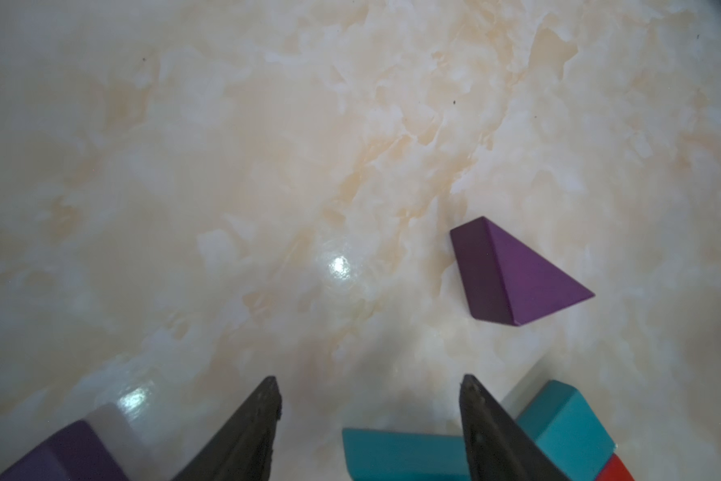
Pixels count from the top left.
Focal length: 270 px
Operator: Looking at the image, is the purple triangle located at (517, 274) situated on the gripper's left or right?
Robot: right
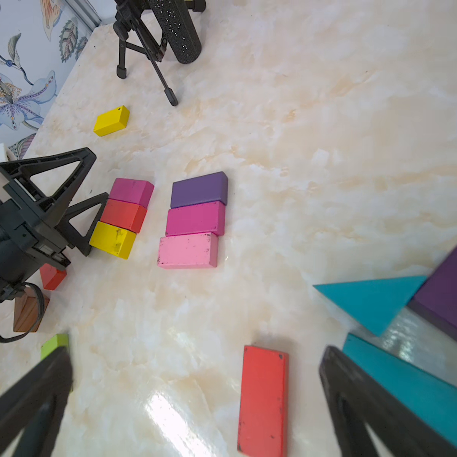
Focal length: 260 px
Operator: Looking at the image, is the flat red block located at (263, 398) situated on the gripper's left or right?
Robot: right
